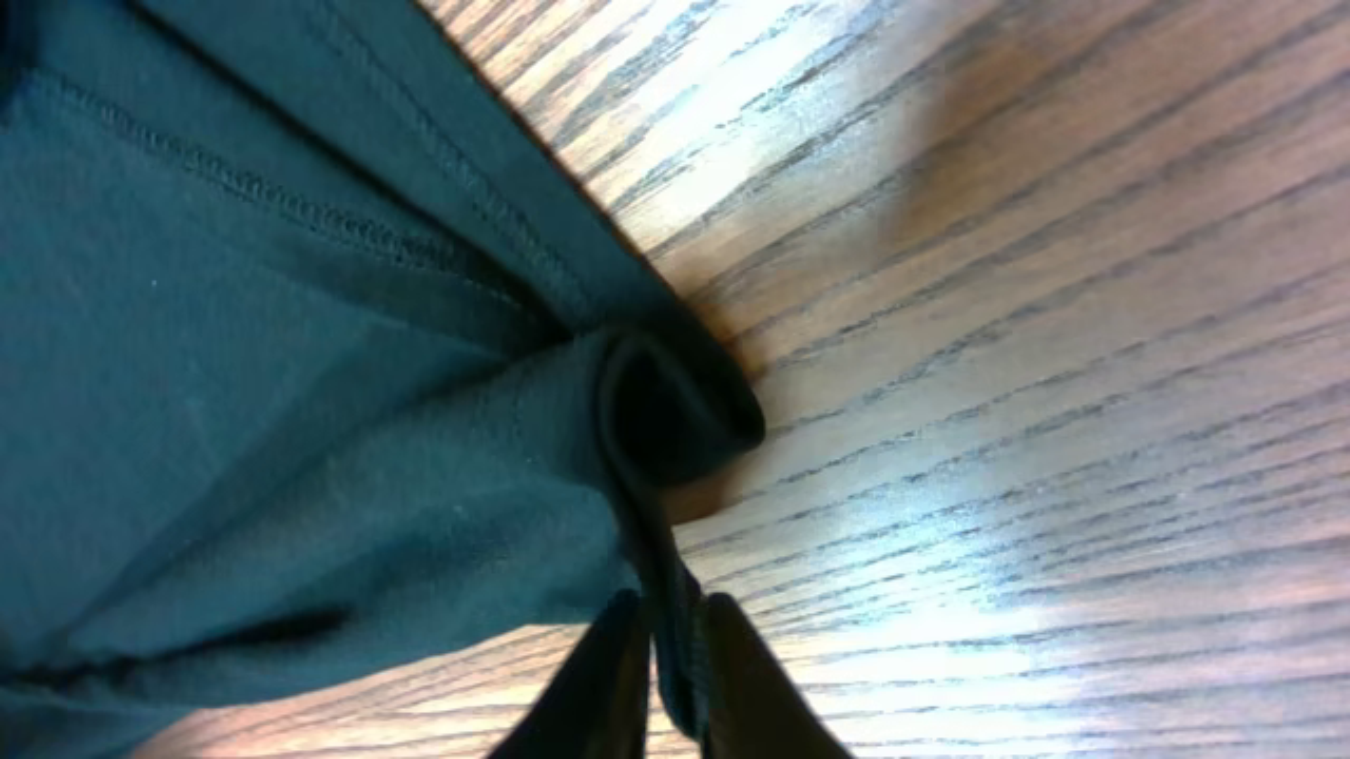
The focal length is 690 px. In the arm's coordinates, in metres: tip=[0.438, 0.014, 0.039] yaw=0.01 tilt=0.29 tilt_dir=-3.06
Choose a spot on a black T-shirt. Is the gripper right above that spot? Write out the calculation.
Black T-shirt: pixel (654, 422)
Spot straight below the gripper: (732, 467)
Error right in the picture ≈ -0.015 m
Error up in the picture ≈ 0.008 m
Picture right, in the arm's axes = (cos(yaw), sin(yaw)) = (cos(0.01), sin(0.01)) = (1.000, 0.010)
Picture up, in the arm's axes = (-sin(yaw), cos(yaw)) = (-0.010, 1.000)
Move = error right × picture right + error up × picture up = -0.015 × (1.000, 0.010) + 0.008 × (-0.010, 1.000) = (-0.015, 0.008) m
Goal = tip + move = (0.438, 0.014) + (-0.015, 0.008) = (0.423, 0.022) m
Length of the move = √((-0.015)² + 0.008²) = 0.017 m
Lined up (within 0.02 m)? 0.017 < 0.02, so yes
